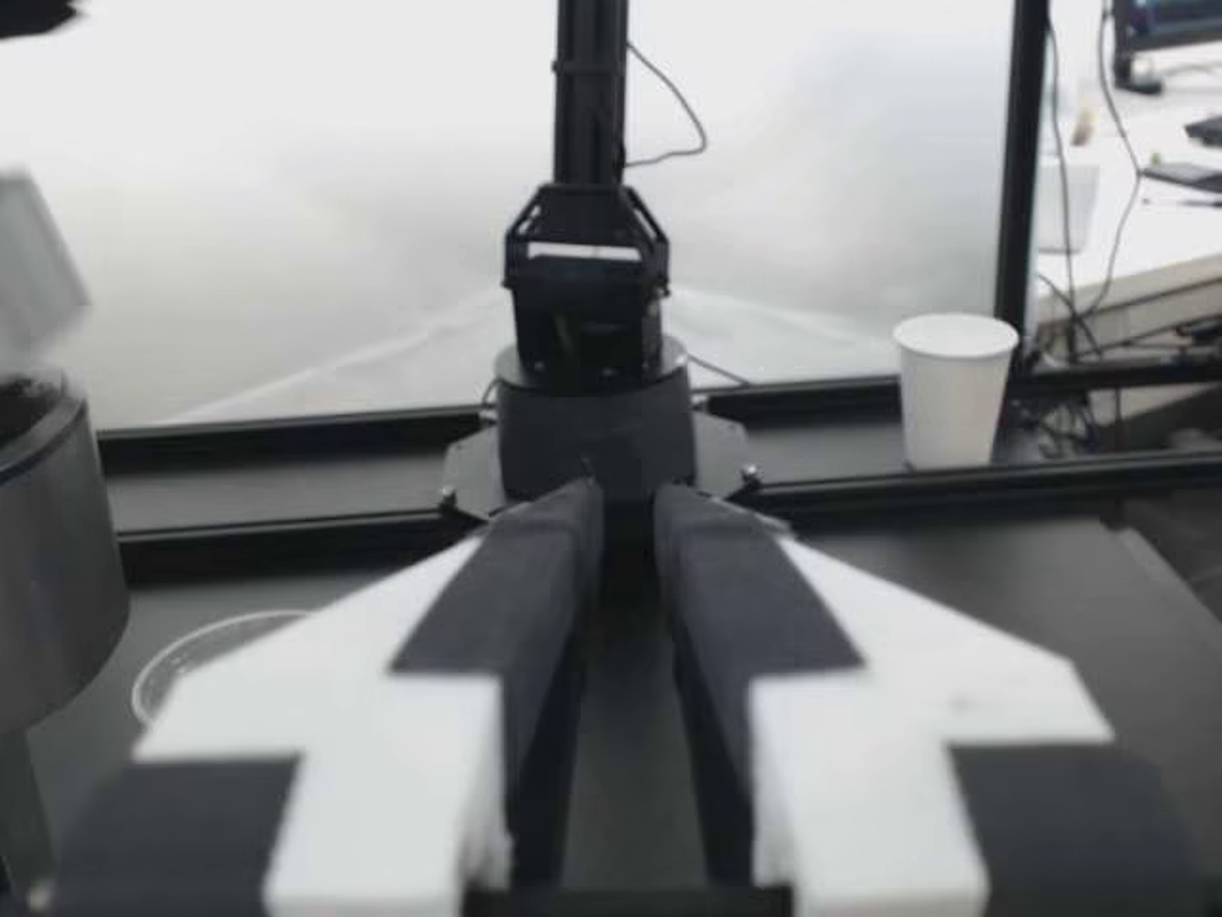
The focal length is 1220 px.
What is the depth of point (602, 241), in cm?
67.0
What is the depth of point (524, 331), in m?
0.716
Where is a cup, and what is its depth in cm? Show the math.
Pixel: (951, 354)
Endpoints: (901, 393), (1004, 387)
Span in pixels = √((1004 − 901)² + (393 − 387)²) = 103 px
Actual span ≈ 6.2 cm
Distance from the camera = focal length × actual span / span in pixels = 1220 × 6.2 / 103 = 73.4 cm
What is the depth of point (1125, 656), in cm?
58.5
